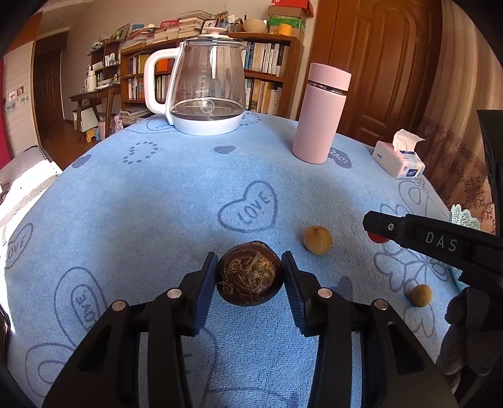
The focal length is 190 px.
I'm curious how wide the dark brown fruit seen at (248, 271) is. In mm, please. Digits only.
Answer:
38
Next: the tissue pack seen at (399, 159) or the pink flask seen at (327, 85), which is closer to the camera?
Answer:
pink flask
